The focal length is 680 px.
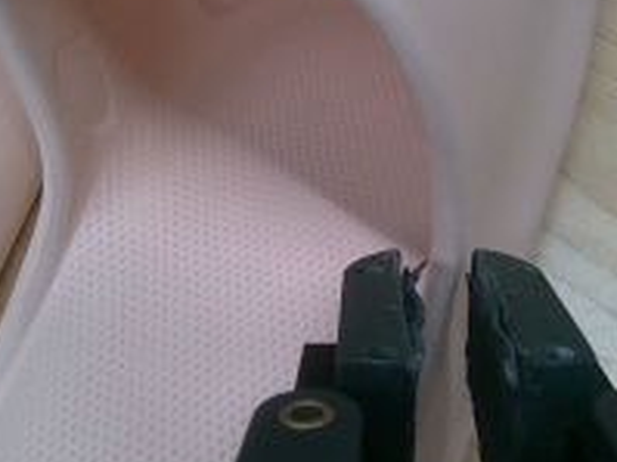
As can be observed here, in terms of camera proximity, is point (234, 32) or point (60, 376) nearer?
point (60, 376)

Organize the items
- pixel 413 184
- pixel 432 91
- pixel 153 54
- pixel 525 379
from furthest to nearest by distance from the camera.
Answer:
pixel 153 54
pixel 413 184
pixel 432 91
pixel 525 379

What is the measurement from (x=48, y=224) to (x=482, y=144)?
10.7 cm

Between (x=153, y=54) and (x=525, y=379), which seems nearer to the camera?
(x=525, y=379)

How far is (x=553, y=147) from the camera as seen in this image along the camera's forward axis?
0.463ft

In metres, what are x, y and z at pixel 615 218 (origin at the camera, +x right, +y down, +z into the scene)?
(0.065, -0.003, 0.137)

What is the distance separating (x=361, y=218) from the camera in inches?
5.92

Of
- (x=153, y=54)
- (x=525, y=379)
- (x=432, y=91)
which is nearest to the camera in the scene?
(x=525, y=379)

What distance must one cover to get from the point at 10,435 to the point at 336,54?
11.2cm

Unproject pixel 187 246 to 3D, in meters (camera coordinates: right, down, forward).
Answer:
(-0.027, 0.004, 0.158)

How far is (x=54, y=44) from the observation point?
0.499 ft

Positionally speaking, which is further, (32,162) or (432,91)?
(32,162)

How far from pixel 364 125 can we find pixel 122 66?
0.201 feet

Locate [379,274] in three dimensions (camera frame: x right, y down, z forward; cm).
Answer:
(1.0, 0.6, 9.6)

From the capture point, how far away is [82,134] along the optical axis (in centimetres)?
16.7

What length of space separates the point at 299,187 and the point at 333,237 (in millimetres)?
17

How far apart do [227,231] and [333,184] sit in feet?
0.09

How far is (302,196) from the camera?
15.8cm

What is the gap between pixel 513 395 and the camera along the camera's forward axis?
0.07 metres

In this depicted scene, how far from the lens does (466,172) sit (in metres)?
0.10

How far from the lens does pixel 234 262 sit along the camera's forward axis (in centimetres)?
15.3

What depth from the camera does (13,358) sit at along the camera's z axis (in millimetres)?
158

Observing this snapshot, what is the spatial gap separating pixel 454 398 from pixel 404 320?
30 mm
